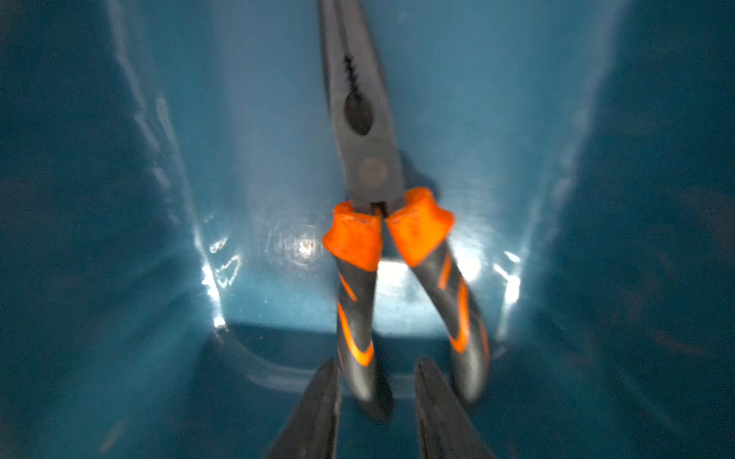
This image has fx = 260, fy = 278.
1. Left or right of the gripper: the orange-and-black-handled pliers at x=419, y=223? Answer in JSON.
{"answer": "right"}
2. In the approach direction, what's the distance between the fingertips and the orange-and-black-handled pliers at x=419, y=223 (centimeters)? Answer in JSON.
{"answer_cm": 0.7}
